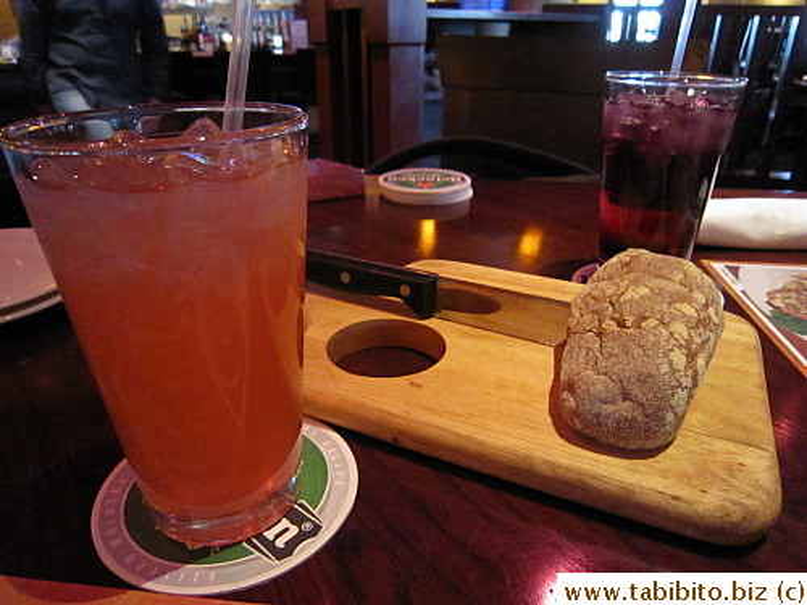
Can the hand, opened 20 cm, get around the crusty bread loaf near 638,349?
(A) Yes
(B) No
A
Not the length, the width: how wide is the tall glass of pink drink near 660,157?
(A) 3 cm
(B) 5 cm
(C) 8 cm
C
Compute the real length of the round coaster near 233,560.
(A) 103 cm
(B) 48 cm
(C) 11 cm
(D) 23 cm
C
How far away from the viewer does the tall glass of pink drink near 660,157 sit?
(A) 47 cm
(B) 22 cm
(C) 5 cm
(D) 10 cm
A
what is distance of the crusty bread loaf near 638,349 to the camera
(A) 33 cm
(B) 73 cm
A
